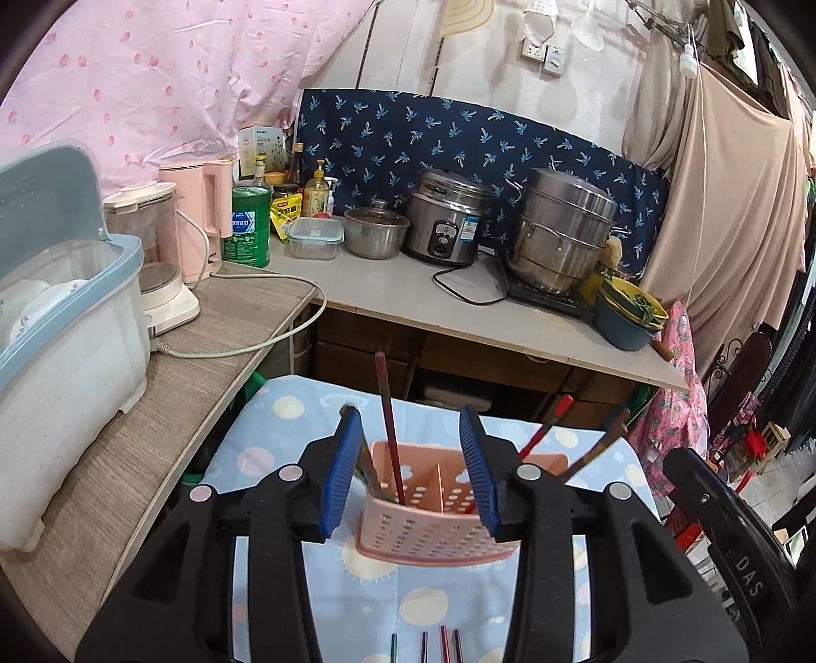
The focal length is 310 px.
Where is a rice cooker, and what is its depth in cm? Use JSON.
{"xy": [449, 208], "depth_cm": 80.2}
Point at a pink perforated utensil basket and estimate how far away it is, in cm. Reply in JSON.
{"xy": [432, 530], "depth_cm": 22.0}
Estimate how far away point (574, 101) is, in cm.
85.0
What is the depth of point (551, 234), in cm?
71.4
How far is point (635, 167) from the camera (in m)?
0.830
